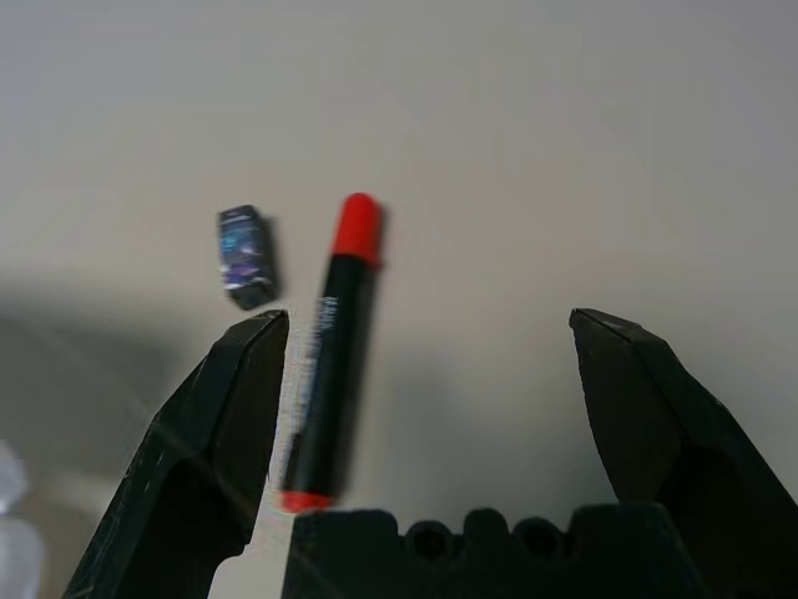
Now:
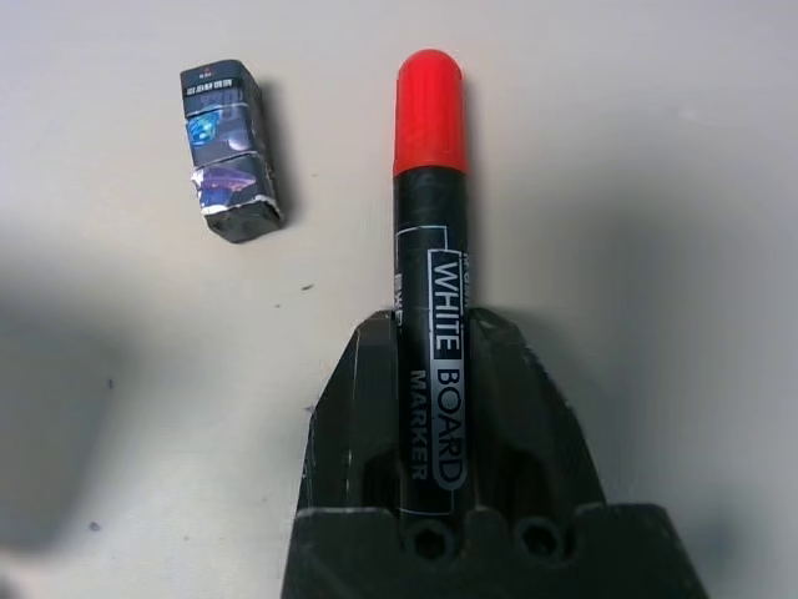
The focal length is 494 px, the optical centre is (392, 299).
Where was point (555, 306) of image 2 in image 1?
[443, 342]
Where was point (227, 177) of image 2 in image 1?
[241, 268]
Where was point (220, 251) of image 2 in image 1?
[234, 316]
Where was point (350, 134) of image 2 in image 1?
[319, 245]
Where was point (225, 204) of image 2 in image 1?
[238, 283]
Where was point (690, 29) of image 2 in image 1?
[522, 178]
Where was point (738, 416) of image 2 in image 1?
[560, 404]
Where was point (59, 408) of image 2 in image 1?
[123, 417]
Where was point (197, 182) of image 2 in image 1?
[222, 272]
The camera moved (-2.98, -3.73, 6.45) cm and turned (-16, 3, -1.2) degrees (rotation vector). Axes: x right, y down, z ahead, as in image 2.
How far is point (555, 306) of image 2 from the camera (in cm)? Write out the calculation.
Match in image 1: (443, 342)
Lens distortion: small
Corrected for the turn = (443, 342) rotated by (16, -3, 1.2) degrees = (418, 204)
Disparity in x = 418 − 555 = -137 px
Pixels from centre = 418 − 392 = 26 px
Depth = (focal length × move right − pixels from centre × move ahead) ÷ disparity = (494 × (-2.98) − 26 × 6.45) ÷ (-137) = (-1472.12 − 167.7) ÷ (-137) = -1639.82 ÷ (-137) = 12.0 cm
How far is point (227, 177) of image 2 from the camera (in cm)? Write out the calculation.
Match in image 1: (241, 268)
Lens distortion: small
Corrected for the turn = (241, 268) rotated by (16, -3, 1.2) degrees = (204, 117)
Disparity in y = 117 − 177 = -60 px
Pixels from centre = 117 − 299 = -182 px
Depth = (focal length × move down − pixels from centre × move ahead) ÷ disparity = (494 × (-3.73) − (-182) × 6.45) ÷ (-60) = (-1842.62 − (-1173.9)) ÷ (-60) = -668.72 ÷ (-60) = 11.1 cm
